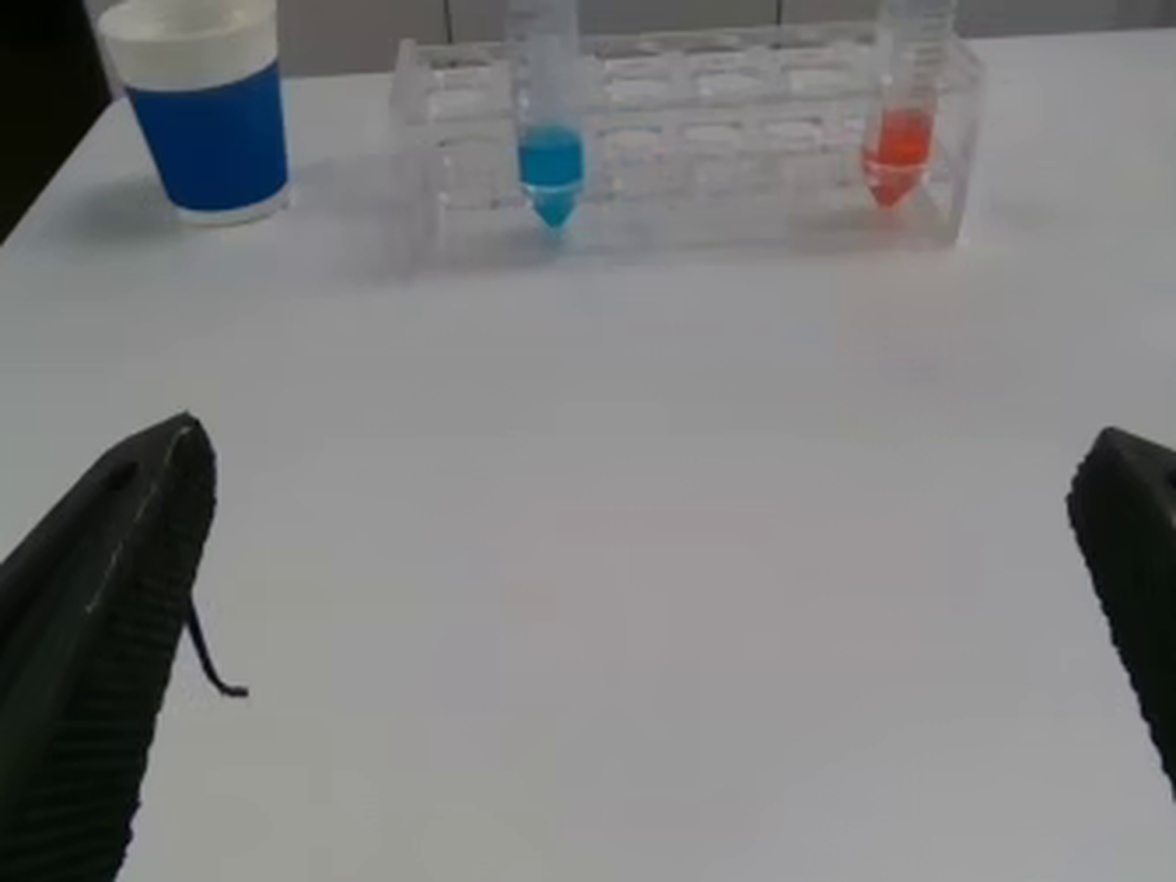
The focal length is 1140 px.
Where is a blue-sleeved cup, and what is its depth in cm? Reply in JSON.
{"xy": [187, 33], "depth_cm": 51.9}
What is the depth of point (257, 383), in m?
0.436
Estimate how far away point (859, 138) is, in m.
0.471
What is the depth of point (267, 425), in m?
0.416
